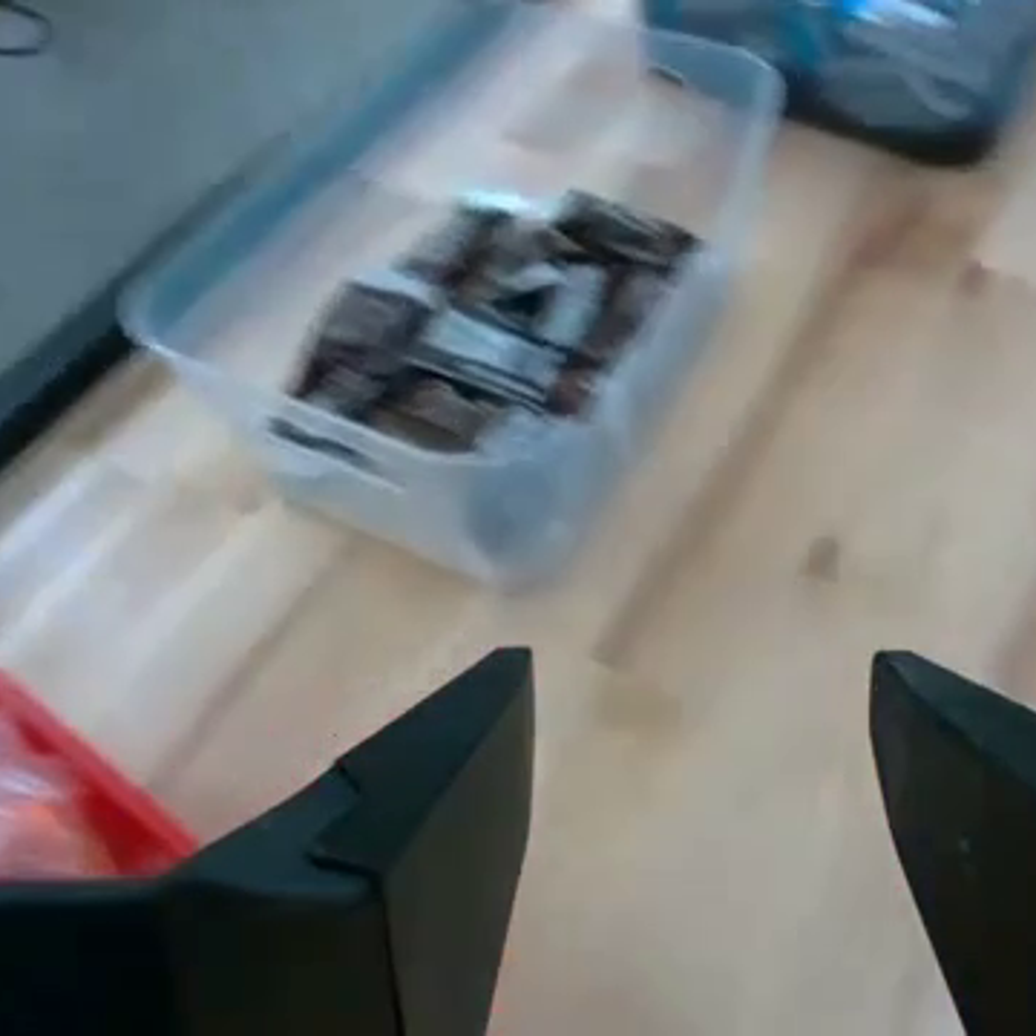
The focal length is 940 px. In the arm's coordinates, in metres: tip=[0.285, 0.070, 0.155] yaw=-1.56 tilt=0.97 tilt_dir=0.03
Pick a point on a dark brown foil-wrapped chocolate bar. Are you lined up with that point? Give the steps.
Dark brown foil-wrapped chocolate bar: at (456, 346)
Where the gripper would land if lowered straight down: (687, 964)
Gap right in the picture: about -0.072 m
Gap up in the picture: about 0.190 m
Picture right, in the arm's axes = (cos(yaw), sin(yaw)) = (cos(-1.56), sin(-1.56)) = (0.011, -1.000)
Picture up, in the arm's axes = (-sin(yaw), cos(yaw)) = (1.000, 0.011)
Move = gap right * picture right + gap up * picture up = -0.072 * (0.011, -1.000) + 0.190 * (1.000, 0.011) = (0.189, 0.074) m
Goal = tip + move = (0.285, 0.070) + (0.189, 0.074) = (0.474, 0.144) m
Distance to move = sqrt(0.189^2 + 0.074^2) = 0.203 m
Lined up (within 0.02 m)? 0.203 >= 0.02, so no
